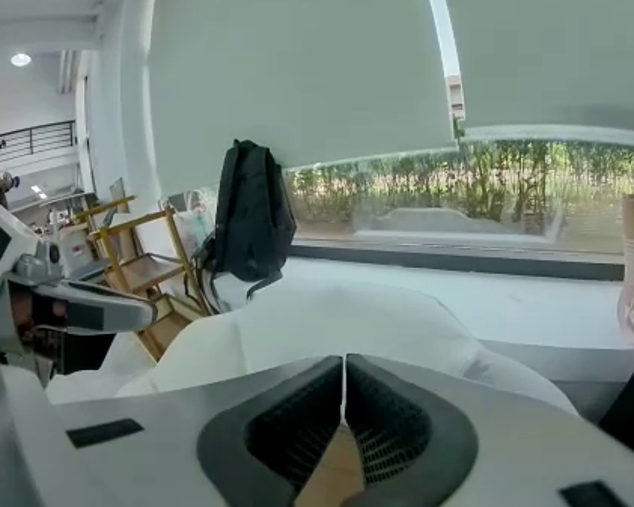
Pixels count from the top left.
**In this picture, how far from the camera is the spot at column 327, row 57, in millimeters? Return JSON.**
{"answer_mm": 532}

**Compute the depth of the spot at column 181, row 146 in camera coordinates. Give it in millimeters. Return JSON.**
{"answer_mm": 1112}

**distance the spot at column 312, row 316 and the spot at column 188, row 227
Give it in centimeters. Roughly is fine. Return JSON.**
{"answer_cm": 96}

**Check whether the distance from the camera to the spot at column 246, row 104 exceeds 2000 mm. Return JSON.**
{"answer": false}

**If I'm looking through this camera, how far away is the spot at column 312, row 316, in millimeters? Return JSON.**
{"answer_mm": 421}

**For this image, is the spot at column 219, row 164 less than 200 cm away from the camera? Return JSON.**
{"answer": true}

